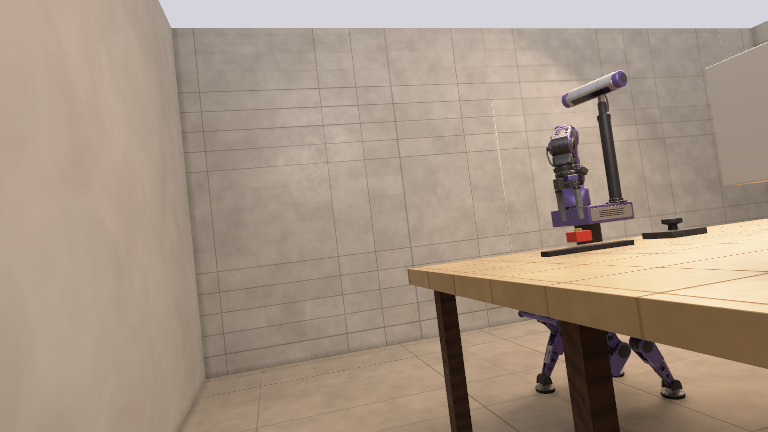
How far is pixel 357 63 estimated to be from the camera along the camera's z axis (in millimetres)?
3656

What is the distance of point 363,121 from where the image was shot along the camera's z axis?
11.905 feet

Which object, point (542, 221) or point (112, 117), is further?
point (542, 221)

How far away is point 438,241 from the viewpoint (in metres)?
3.701

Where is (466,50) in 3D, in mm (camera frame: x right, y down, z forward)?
(724, -1451, 3904)

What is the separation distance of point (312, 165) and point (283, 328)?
126.8 centimetres

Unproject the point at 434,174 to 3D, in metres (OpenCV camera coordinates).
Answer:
(0.424, -0.349, 3.740)

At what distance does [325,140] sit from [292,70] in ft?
1.997

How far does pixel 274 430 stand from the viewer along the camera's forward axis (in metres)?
2.124

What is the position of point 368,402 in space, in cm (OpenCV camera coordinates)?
(-8.2, 98.2, 234.3)

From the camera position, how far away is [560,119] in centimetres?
407.8

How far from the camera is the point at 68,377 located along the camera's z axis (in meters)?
1.196

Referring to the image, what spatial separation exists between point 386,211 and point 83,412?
2.579 meters

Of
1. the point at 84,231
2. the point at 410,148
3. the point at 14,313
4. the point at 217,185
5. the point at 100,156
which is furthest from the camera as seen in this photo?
the point at 410,148

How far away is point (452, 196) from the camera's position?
3763mm

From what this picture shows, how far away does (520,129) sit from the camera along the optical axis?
3.971 meters

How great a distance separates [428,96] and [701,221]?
9.842 feet

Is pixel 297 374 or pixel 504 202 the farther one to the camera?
pixel 504 202

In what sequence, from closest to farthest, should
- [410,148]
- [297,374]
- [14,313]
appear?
[14,313]
[297,374]
[410,148]

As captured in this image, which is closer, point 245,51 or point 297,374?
point 297,374

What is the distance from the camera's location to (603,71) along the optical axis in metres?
4.235

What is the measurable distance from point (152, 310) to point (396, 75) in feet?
8.549

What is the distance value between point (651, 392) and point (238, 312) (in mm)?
2616
